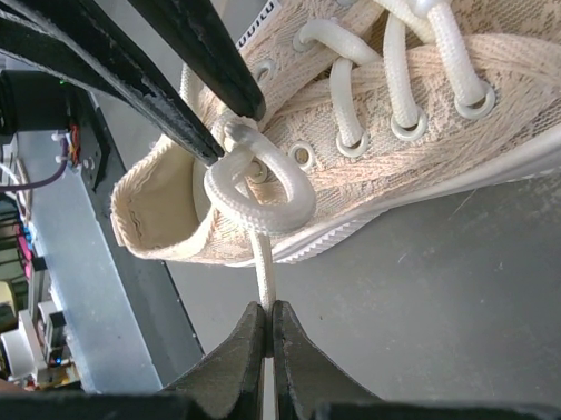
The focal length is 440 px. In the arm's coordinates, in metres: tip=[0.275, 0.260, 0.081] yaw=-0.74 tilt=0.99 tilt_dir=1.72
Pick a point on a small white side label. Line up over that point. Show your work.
Small white side label: at (273, 10)
Where the gripper would land: (393, 267)
Gap right in the picture ≈ -0.014 m
Gap up in the picture ≈ 0.095 m
Picture right, in the arm's axes = (cos(yaw), sin(yaw)) = (cos(-0.74), sin(-0.74)) = (0.738, -0.674)
Picture up, in the arm's axes = (-sin(yaw), cos(yaw)) = (0.674, 0.738)
Move = gap right × picture right + gap up × picture up = -0.014 × (0.738, -0.674) + 0.095 × (0.674, 0.738) = (0.054, 0.080) m
New position = tip + move = (0.275, 0.260) + (0.054, 0.080) = (0.329, 0.340) m
Distance to move = √(0.054² + 0.080²) = 0.097 m
Lined up before the move (within 0.02 m)? 0.097 ≥ 0.02, so no
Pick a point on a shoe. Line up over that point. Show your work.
Shoe: at (500, 81)
Where the gripper would land: (393, 267)
Gap right in the picture ≈ 0.059 m
Gap up in the picture ≈ 0.072 m
Picture right, in the arm's axes = (cos(yaw), sin(yaw)) = (cos(-0.74), sin(-0.74)) = (0.738, -0.674)
Picture up, in the arm's axes = (-sin(yaw), cos(yaw)) = (0.674, 0.738)
Move = gap right × picture right + gap up × picture up = 0.059 × (0.738, -0.674) + 0.072 × (0.674, 0.738) = (0.092, 0.013) m
New position = tip + move = (0.275, 0.260) + (0.092, 0.013) = (0.367, 0.273) m
Distance to move = √(0.092² + 0.013²) = 0.093 m
Lined up before the move (within 0.02 m)? 0.093 ≥ 0.02, so no
